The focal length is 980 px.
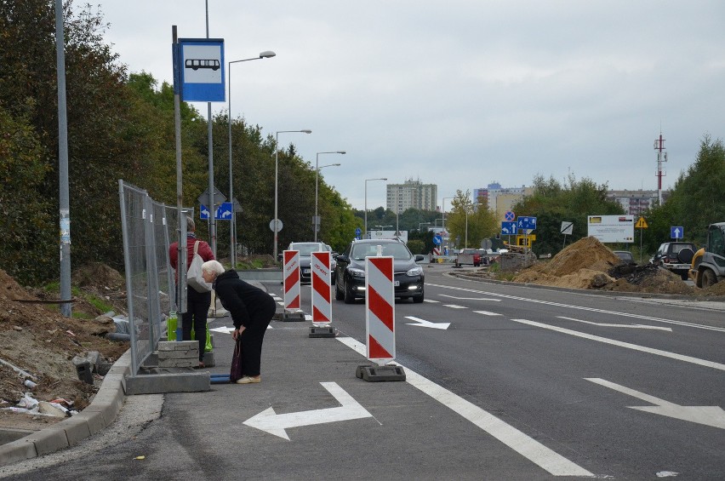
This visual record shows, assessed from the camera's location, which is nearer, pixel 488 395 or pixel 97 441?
pixel 97 441

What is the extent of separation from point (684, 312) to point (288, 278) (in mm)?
9565

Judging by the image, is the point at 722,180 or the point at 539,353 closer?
the point at 539,353

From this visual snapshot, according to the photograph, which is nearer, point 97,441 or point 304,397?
point 97,441

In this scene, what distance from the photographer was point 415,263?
2553cm

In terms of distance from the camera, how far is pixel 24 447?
6.68m

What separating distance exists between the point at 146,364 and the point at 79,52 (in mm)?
21410

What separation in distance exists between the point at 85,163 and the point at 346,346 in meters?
18.7

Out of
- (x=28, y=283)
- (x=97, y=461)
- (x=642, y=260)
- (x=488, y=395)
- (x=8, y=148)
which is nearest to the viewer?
(x=97, y=461)

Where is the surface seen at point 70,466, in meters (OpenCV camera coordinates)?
(-1.93, 1.49, 6.48)

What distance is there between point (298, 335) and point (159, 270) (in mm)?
4622

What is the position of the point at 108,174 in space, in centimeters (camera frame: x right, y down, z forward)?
(-813, -210, 3142)

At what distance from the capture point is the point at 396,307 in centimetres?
2350

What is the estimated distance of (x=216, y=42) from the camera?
1387 centimetres

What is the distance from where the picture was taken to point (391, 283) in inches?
426

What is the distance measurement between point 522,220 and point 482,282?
4.53 metres

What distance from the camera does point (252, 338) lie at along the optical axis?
1058cm

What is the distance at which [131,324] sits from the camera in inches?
387

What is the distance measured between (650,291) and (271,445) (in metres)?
28.0

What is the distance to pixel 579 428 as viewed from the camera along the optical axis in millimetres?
7668

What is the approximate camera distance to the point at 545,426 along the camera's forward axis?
7738mm

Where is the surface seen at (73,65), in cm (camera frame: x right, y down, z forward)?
(-890, -540, 3025)

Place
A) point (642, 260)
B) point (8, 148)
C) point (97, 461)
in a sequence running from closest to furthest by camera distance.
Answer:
point (97, 461)
point (8, 148)
point (642, 260)
